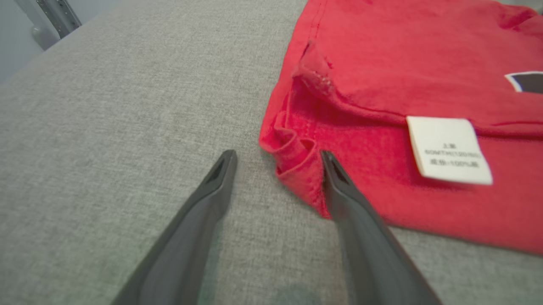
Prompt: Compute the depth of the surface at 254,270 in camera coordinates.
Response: 7.3 cm

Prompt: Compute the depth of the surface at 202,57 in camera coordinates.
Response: 14.5 cm

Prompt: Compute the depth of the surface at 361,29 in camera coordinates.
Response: 15.8 cm

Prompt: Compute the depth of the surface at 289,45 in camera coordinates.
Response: 14.3 cm

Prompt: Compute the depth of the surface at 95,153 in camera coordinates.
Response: 10.1 cm

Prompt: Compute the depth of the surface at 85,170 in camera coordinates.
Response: 9.6 cm

